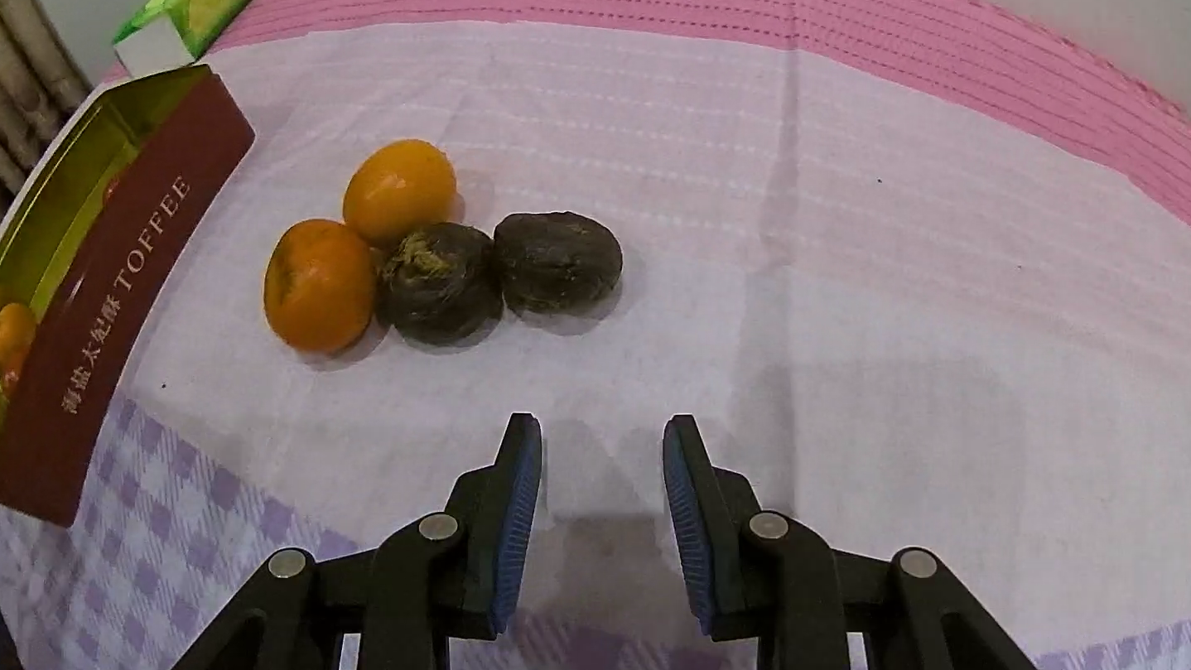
the wrinkled dark fruit located at (560,262) est. width (millimeters): 35
